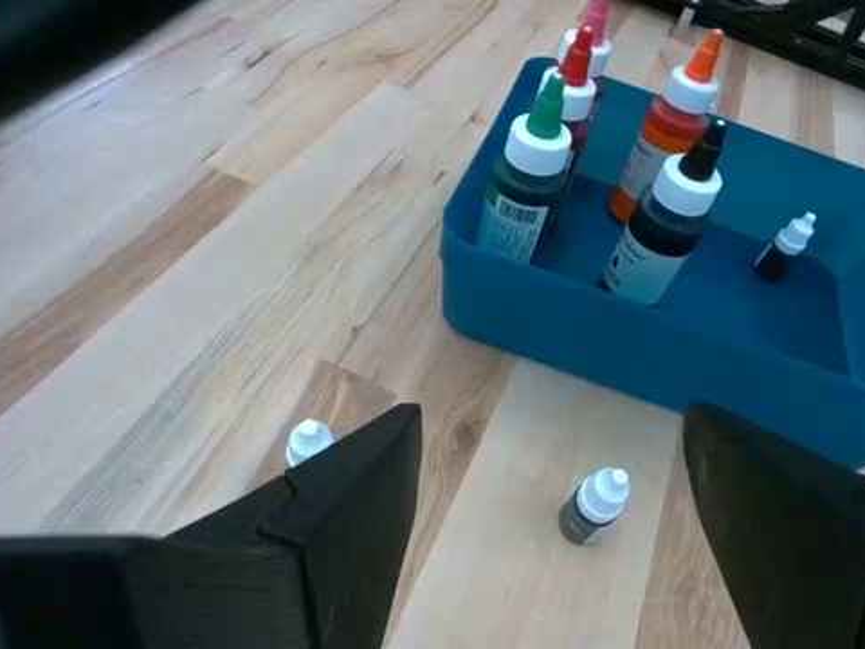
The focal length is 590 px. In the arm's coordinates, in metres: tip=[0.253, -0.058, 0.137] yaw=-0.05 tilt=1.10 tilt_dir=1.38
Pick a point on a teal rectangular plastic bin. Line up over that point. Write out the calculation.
Teal rectangular plastic bin: at (828, 352)
Going straight down, the gripper lands at: (429, 636)
Gap right in the picture ≈ 0.230 m
Gap up in the picture ≈ 0.170 m
Picture right, in the arm's axes = (cos(yaw), sin(yaw)) = (cos(-0.05), sin(-0.05)) = (0.999, -0.050)
Picture up, in the arm's axes = (-sin(yaw), cos(yaw)) = (0.050, 0.999)
Move = gap right × picture right + gap up × picture up = 0.230 × (0.999, -0.050) + 0.170 × (0.050, 0.999) = (0.238, 0.158) m
Goal = tip + move = (0.253, -0.058) + (0.238, 0.158) = (0.491, 0.100) m
Length of the move = √(0.238² + 0.158²) = 0.286 m
Lined up already (within 0.02 m)? 0.286 ≥ 0.02, so no
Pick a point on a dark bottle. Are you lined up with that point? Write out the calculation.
Dark bottle: at (667, 226)
Going straight down, the gripper lands at: (429, 636)
Gap right in the picture ≈ 0.080 m
Gap up in the picture ≈ 0.154 m
Picture right, in the arm's axes = (cos(yaw), sin(yaw)) = (cos(-0.05), sin(-0.05)) = (0.999, -0.050)
Picture up, in the arm's axes = (-sin(yaw), cos(yaw)) = (0.050, 0.999)
Move = gap right × picture right + gap up × picture up = 0.080 × (0.999, -0.050) + 0.154 × (0.050, 0.999) = (0.088, 0.150) m
Goal = tip + move = (0.253, -0.058) + (0.088, 0.150) = (0.341, 0.092) m
Length of the move = √(0.088² + 0.150²) = 0.174 m
Lined up (within 0.02 m)? 0.174 ≥ 0.02, so no
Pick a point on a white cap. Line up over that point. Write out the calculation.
White cap: at (602, 494)
Going straight down, the gripper lands at: (429, 636)
Gap right in the picture ≈ 0.057 m
Gap up in the picture ≈ 0.045 m
Picture right, in the arm's axes = (cos(yaw), sin(yaw)) = (cos(-0.05), sin(-0.05)) = (0.999, -0.050)
Picture up, in the arm's axes = (-sin(yaw), cos(yaw)) = (0.050, 0.999)
Move = gap right × picture right + gap up × picture up = 0.057 × (0.999, -0.050) + 0.045 × (0.050, 0.999) = (0.059, 0.042) m
Goal = tip + move = (0.253, -0.058) + (0.059, 0.042) = (0.312, -0.016) m
Length of the move = √(0.059² + 0.042²) = 0.072 m
Lined up already (within 0.02 m)? 0.072 ≥ 0.02, so no
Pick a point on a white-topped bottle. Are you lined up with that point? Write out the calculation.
White-topped bottle: at (310, 433)
Going straight down, the gripper lands at: (429, 636)
Gap right in the picture ≈ -0.055 m
Gap up in the picture ≈ 0.055 m
Picture right, in the arm's axes = (cos(yaw), sin(yaw)) = (cos(-0.05), sin(-0.05)) = (0.999, -0.050)
Picture up, in the arm's axes = (-sin(yaw), cos(yaw)) = (0.050, 0.999)
Move = gap right × picture right + gap up × picture up = -0.055 × (0.999, -0.050) + 0.055 × (0.050, 0.999) = (-0.052, 0.058) m
Goal = tip + move = (0.253, -0.058) + (-0.052, 0.058) = (0.201, 0.000) m
Length of the move = √((-0.052)² + 0.058²) = 0.078 m
Lined up (within 0.02 m)? 0.078 ≥ 0.02, so no
